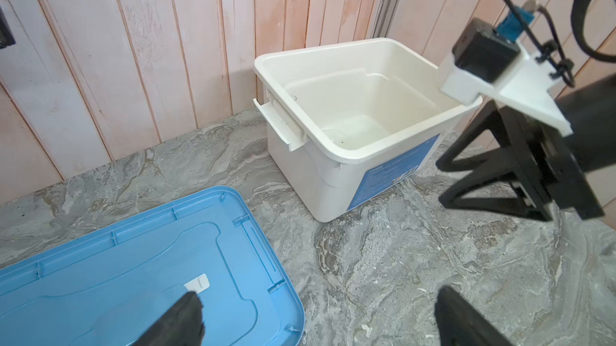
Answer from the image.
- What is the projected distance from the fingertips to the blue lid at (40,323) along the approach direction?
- The blue lid at (40,323): 120 mm.
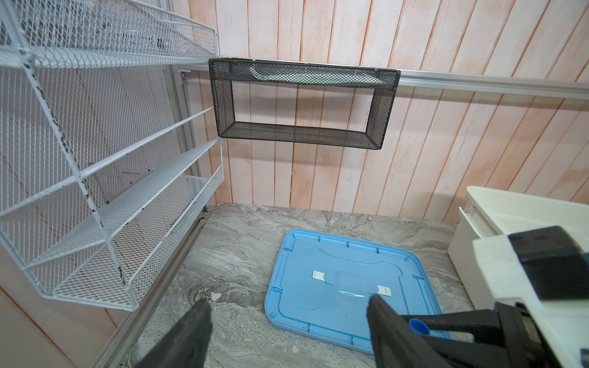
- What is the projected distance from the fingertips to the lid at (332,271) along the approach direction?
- The lid at (332,271): 279 mm.
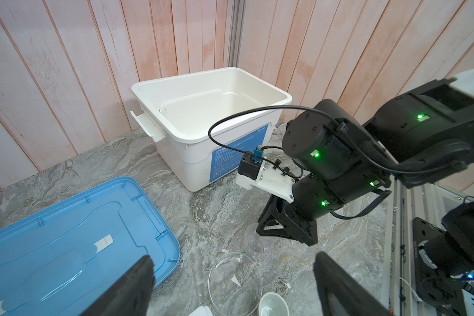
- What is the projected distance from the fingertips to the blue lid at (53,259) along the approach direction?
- The blue lid at (53,259): 139 mm.
